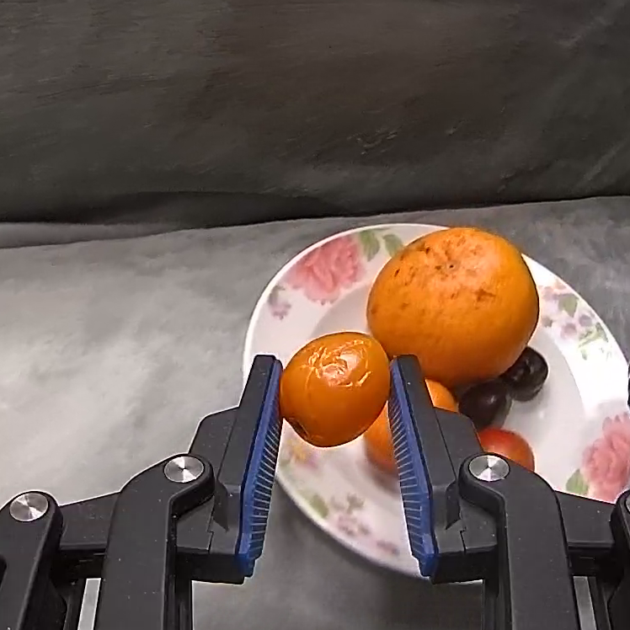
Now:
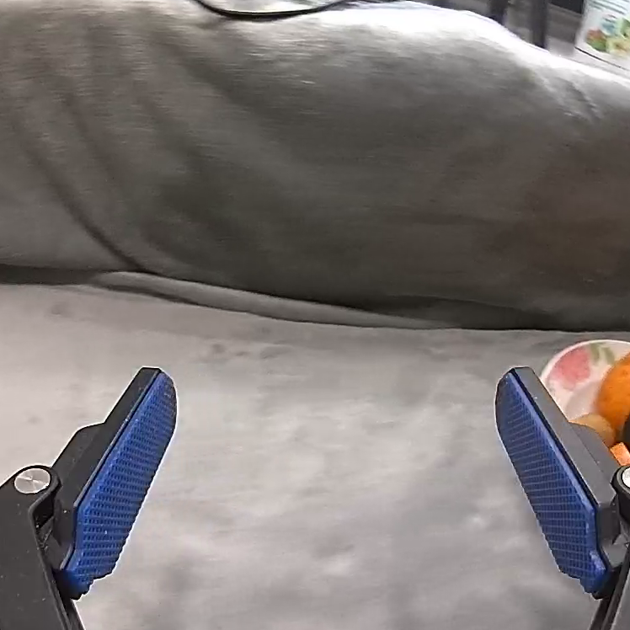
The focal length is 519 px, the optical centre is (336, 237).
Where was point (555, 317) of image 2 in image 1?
[327, 200]
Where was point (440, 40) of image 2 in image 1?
out of view
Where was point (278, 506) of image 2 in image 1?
out of view
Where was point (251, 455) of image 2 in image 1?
out of view
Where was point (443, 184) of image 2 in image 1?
[94, 40]
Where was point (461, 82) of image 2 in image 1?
out of view
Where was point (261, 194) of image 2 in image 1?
out of view
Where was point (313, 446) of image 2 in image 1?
out of view
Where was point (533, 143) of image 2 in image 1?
out of view
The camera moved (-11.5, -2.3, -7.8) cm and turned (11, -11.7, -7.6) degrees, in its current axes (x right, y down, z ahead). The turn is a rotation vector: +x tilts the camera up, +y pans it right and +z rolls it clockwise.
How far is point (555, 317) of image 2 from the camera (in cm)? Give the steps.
Same point in image 1: (327, 200)
Lens distortion: too large to triangulate
Estimated depth ≈ 37.8 cm
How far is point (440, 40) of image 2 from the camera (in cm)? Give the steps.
Same point in image 1: out of view, so can't triangulate
Estimated depth ≈ 27.6 cm
